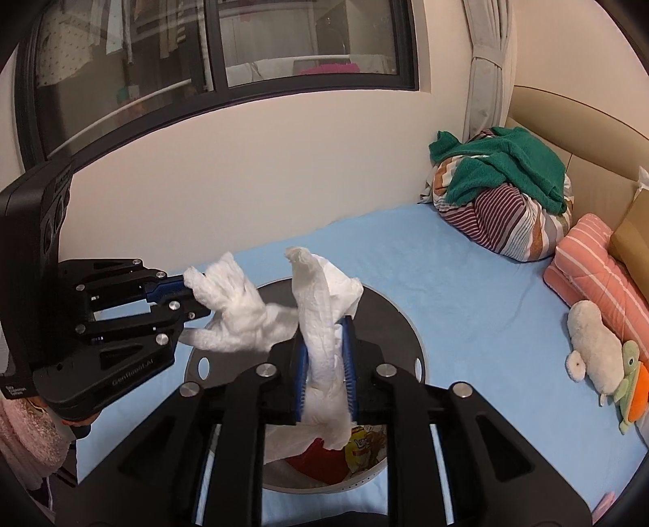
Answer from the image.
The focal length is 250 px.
- more distant: the spot at (224,109) or the spot at (390,380): the spot at (224,109)
- the spot at (245,142) z distance from camera: 70 cm
- depth offset the spot at (286,264) relative to the spot at (374,333): 52 cm
- the spot at (391,354) depth value: 24 cm
- est. distance the spot at (390,380) to the spot at (224,263): 12 cm
- depth to the spot at (224,263): 15 cm
